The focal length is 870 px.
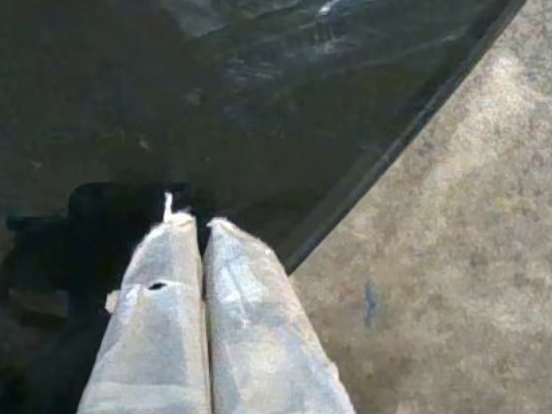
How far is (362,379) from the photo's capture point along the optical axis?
59.2cm

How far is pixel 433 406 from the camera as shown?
23.68 inches

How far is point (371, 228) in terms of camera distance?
597 mm

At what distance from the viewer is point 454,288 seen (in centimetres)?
60.7

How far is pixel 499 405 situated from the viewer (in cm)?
61.0

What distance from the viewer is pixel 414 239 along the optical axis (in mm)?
603

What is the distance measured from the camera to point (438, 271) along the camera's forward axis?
60.6 cm

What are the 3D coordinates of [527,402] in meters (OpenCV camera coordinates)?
(0.167, 0.134, 0.614)

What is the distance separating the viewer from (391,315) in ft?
1.964

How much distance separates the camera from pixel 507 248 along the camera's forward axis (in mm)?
615
